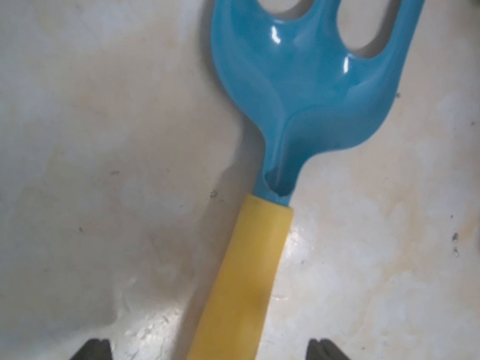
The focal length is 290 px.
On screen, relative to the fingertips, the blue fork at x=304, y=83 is higher.
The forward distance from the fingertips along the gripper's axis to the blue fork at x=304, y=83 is 3.4 cm.
